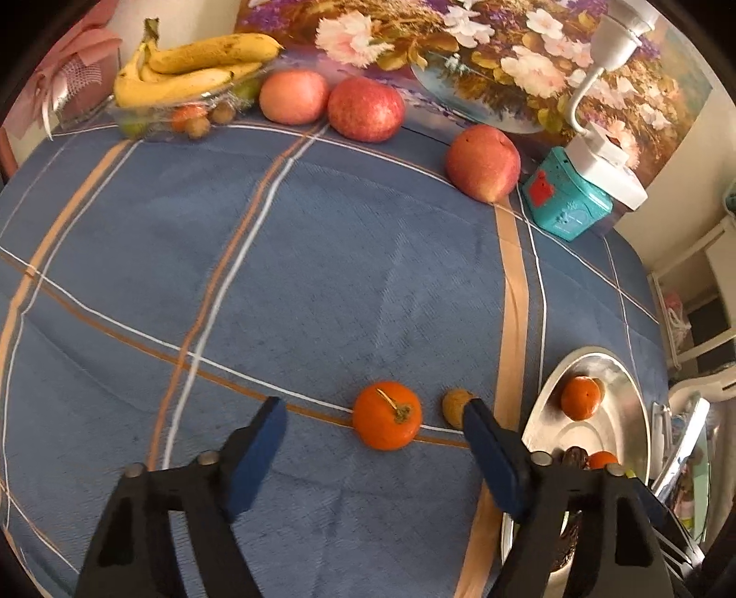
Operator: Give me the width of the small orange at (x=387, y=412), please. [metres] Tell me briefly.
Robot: 0.034m, roughly.
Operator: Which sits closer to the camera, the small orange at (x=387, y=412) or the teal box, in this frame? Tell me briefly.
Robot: Closer: the small orange
